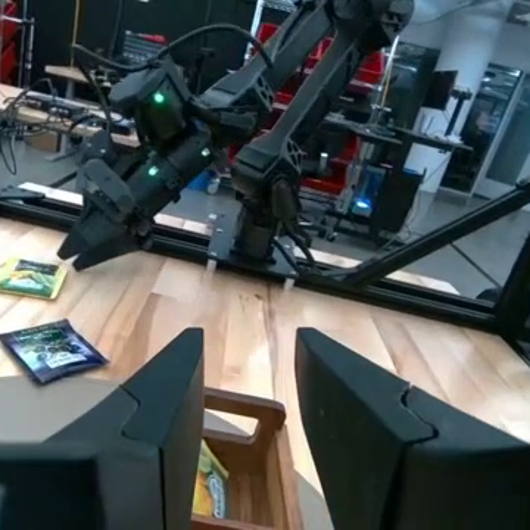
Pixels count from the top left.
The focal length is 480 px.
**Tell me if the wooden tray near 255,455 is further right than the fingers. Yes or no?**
yes

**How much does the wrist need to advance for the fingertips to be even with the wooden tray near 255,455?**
0.148 m ahead.

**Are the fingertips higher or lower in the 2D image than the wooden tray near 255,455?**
The fingertips are higher in the 2D image.

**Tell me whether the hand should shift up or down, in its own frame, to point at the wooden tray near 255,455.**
Go down.

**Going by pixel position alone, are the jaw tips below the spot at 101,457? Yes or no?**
No.

